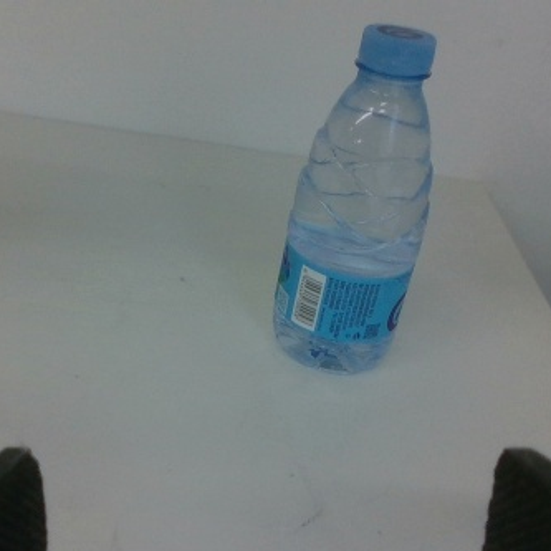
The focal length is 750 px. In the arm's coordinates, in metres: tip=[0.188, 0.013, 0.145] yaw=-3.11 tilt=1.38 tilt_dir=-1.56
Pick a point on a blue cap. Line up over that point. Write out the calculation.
Blue cap: at (394, 55)
Going straight down, the gripper lands: below the picture
Offset right in the picture: about 0.055 m
Offset up in the picture: about 0.228 m
Picture right, in the arm's axes = (cos(yaw), sin(yaw)) = (cos(-3.11), sin(-3.11)) = (-1.000, -0.032)
Picture up, in the arm's axes = (-sin(yaw), cos(yaw)) = (0.032, -1.000)
Move = offset right * picture right + offset up * picture up = 0.055 * (-1.000, -0.032) + 0.228 * (0.032, -1.000) = (-0.048, -0.230) m
New position = tip + move = (0.188, 0.013) + (-0.048, -0.230) = (0.140, -0.217) m
Distance to move = sqrt((-0.048)^2 + (-0.230)^2) = 0.235 m
Lined up already (within 0.02 m)? 0.235 >= 0.02, so no
